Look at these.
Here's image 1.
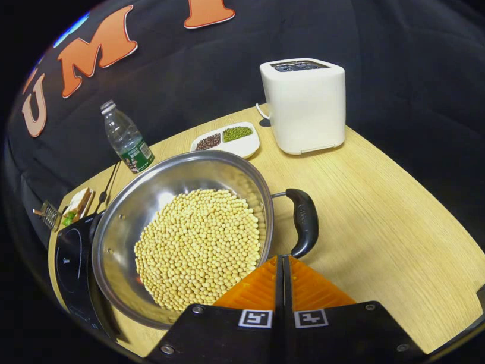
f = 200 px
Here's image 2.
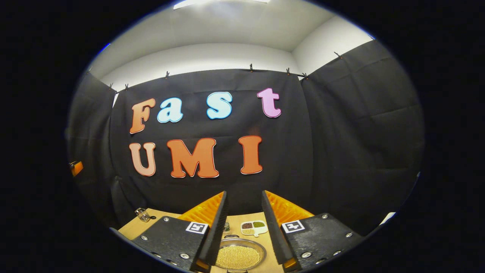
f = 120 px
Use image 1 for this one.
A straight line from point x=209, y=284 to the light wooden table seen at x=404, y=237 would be 23.3 cm long.
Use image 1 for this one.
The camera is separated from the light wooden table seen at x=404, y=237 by 15.2 cm.
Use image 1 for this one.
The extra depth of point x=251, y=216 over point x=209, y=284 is 5.3 cm.
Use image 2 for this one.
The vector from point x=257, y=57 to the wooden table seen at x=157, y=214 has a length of 245.6 cm.
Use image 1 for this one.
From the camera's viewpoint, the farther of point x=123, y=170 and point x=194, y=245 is point x=123, y=170.
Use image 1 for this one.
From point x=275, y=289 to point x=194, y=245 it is 16.0 cm.
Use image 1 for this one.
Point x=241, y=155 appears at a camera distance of 34.1 cm.
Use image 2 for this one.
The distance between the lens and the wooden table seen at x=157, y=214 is 56.6 cm.
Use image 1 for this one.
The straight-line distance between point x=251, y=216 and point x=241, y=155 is 14.9 cm.
